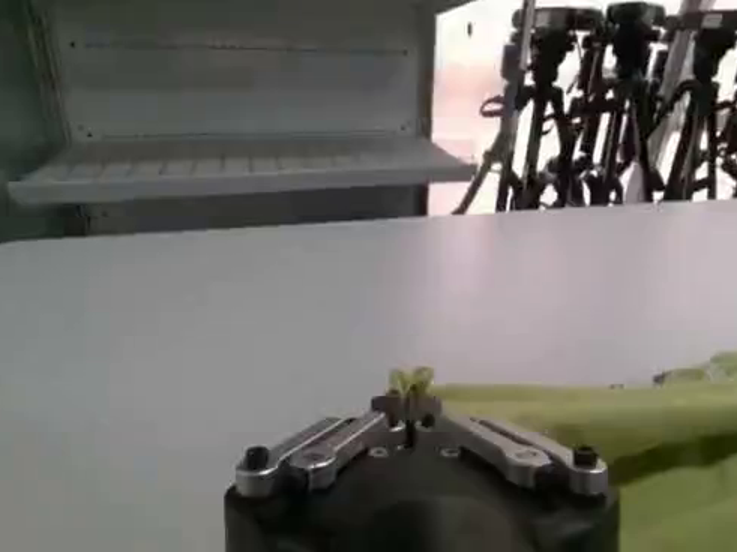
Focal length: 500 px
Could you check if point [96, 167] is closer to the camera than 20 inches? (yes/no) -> no
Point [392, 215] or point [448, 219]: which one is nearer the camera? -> Point [448, 219] is nearer the lens.
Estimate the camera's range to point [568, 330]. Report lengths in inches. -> I'd say 14.2 inches.
